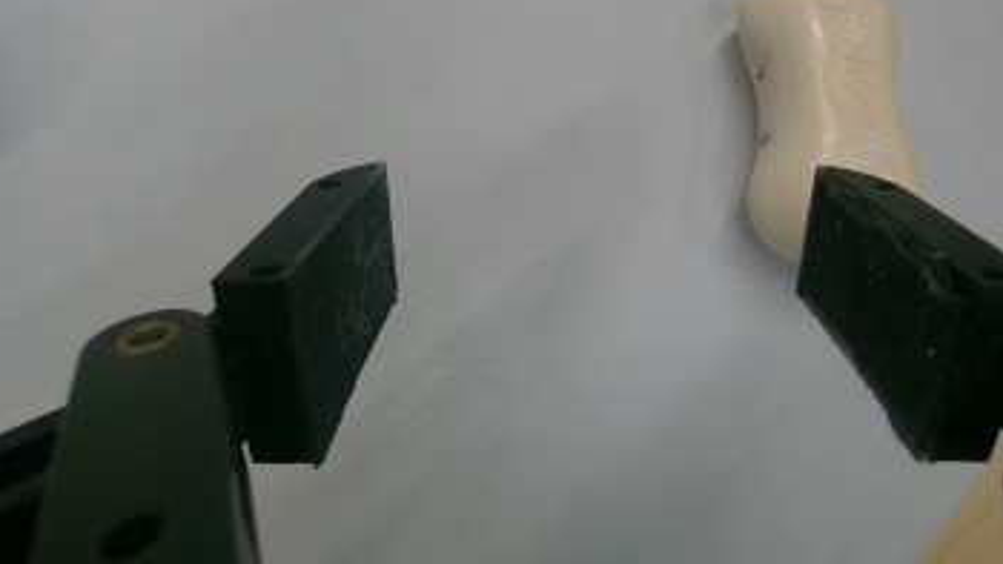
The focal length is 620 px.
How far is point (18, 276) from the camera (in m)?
0.151
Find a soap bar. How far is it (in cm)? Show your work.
Pixel: (818, 18)
Edges: (761, 120), (899, 113)
Size in pixels = √((899 − 761)² + (120 − 113)²) = 138 px
True size ≈ 3.7 cm
Depth = focal length × true size / size in pixels = 620 × 3.7 / 138 = 16.6 cm
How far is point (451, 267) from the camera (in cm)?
16.9
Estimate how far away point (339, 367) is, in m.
0.085
